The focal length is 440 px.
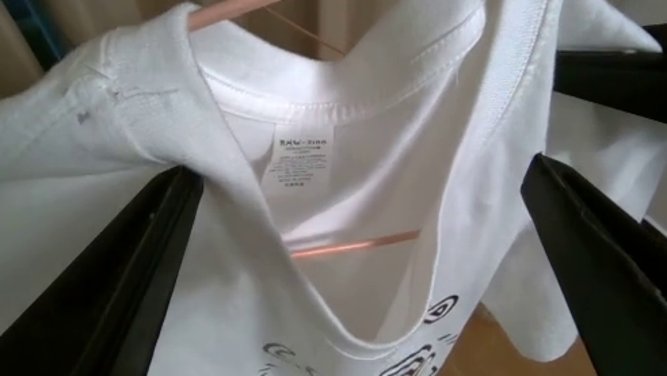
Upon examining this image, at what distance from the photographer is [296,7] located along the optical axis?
0.76 m

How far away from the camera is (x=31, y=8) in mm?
554

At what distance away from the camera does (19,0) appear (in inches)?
21.23

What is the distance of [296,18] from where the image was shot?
2.556 ft

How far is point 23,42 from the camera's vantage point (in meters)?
0.57

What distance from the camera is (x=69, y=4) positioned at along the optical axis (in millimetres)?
556

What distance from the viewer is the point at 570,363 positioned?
1.26 m

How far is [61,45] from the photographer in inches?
23.99

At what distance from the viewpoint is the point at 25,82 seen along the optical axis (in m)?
0.60
